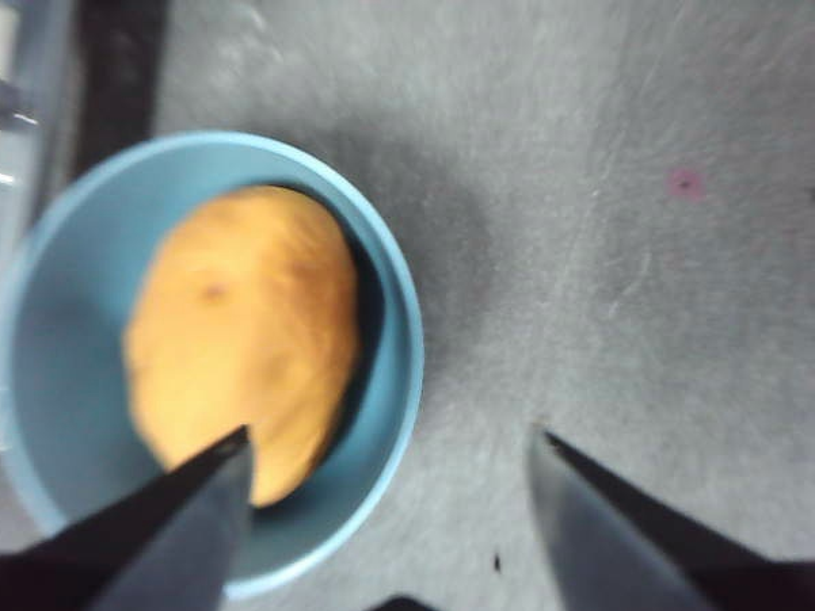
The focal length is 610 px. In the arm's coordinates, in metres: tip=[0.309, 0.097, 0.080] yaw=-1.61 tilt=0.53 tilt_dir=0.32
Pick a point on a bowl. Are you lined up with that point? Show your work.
Bowl: pixel (408, 340)
Spot straight below the gripper: (408, 434)
Offset right in the picture ≈ -0.001 m
Offset up in the picture ≈ 0.025 m
Picture right, in the arm's axes = (cos(yaw), sin(yaw)) = (cos(-1.61), sin(-1.61)) = (-0.039, -0.999)
Picture up, in the arm's axes = (-sin(yaw), cos(yaw)) = (0.999, -0.039)
Move = offset right · picture right + offset up · picture up = -0.001 · (-0.039, -0.999) + 0.025 · (0.999, -0.039) = (0.025, 0.000) m
Target = tip + move = (0.309, 0.097) + (0.025, 0.000) = (0.334, 0.097) m
Length of the move = √(0.025² + 0.000²) = 0.025 m
Lined up (within 0.02 m)? 0.025 ≥ 0.02, so no
